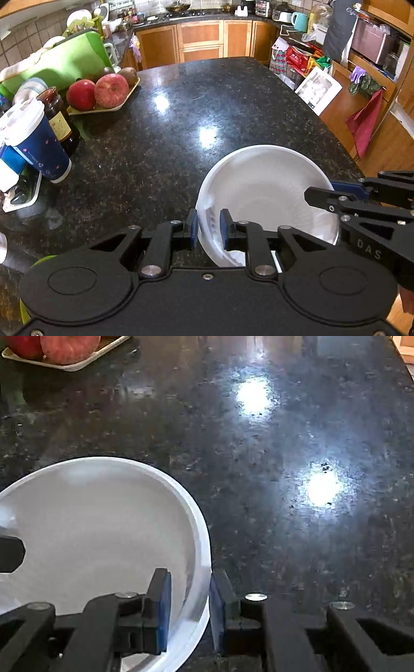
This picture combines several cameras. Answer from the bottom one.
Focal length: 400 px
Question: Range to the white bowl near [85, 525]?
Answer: 0.196 meters.

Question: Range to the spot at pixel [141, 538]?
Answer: 0.188 meters.

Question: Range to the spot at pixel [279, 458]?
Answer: 0.348 meters.

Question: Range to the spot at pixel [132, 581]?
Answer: 0.191 meters.

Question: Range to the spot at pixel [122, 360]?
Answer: 0.506 meters.

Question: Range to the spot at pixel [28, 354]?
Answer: 0.497 meters.

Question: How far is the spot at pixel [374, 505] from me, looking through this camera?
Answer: 0.303 meters.

